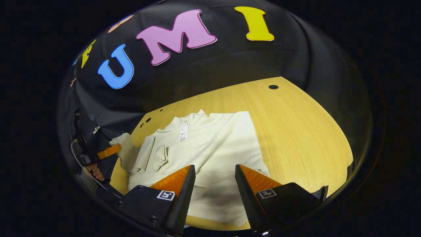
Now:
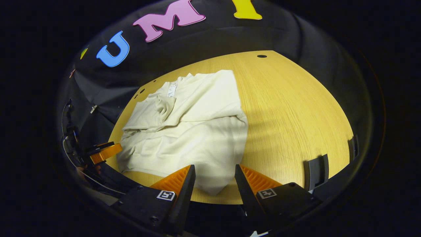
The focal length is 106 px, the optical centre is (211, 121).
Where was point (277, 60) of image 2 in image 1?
[288, 91]
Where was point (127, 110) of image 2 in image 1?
[133, 138]
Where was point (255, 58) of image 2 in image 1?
[266, 89]
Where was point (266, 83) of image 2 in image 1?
[284, 128]
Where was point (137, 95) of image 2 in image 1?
[143, 124]
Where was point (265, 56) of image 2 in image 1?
[277, 86]
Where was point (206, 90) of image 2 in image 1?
[225, 138]
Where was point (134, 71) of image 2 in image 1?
[139, 97]
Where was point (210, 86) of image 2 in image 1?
[228, 132]
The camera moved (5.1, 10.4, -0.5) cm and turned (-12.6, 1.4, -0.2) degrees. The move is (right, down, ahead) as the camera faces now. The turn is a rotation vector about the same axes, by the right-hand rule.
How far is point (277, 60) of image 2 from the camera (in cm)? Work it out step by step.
Match in image 1: (288, 91)
Lens distortion: too large to triangulate
Depth by eye ≈ 37.2 cm
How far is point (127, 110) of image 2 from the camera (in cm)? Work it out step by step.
Match in image 1: (133, 138)
Lens distortion: too large to triangulate
Depth by eye ≈ 56.6 cm
